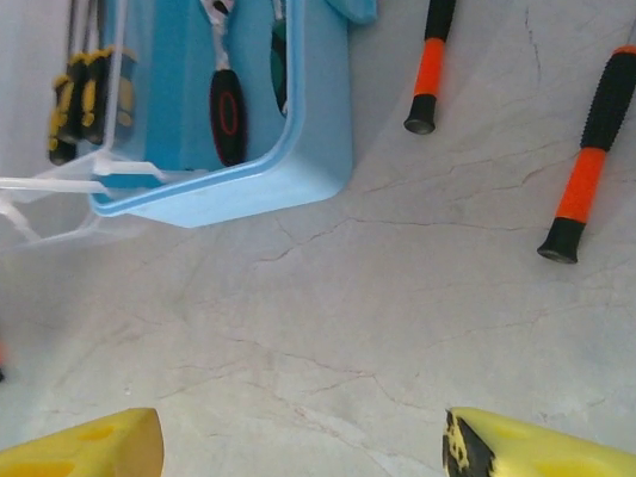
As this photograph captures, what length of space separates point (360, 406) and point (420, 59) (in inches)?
7.46

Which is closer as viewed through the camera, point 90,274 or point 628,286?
point 628,286

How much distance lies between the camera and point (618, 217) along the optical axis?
201 millimetres

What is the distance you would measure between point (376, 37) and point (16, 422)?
1.385 ft

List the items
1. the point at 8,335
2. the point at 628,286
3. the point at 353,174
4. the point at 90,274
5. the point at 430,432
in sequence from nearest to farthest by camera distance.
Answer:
the point at 628,286, the point at 430,432, the point at 353,174, the point at 90,274, the point at 8,335

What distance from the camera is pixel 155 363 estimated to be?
318 mm

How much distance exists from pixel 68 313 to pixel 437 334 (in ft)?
1.015

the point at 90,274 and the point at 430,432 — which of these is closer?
the point at 430,432

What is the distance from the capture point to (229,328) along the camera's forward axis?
29.1cm

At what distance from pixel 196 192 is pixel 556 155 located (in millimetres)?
172

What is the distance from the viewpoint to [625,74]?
0.663 ft

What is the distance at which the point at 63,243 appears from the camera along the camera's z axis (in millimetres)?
405

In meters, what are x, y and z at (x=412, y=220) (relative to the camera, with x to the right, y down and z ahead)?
(0.049, -0.009, 0.246)

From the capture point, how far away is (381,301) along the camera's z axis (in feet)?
0.804

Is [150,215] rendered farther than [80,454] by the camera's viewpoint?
Yes

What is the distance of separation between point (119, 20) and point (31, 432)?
334 mm

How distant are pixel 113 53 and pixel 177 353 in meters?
0.188

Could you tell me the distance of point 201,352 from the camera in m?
0.299

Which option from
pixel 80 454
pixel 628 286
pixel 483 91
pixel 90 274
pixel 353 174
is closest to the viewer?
pixel 80 454

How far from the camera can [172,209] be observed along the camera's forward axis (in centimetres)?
26.8

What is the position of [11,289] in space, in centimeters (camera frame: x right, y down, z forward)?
(-29.9, 4.9, 43.7)

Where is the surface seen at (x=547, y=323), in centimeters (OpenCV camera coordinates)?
(9.9, 3.7, 20.5)

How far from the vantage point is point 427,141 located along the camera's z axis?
0.825 feet
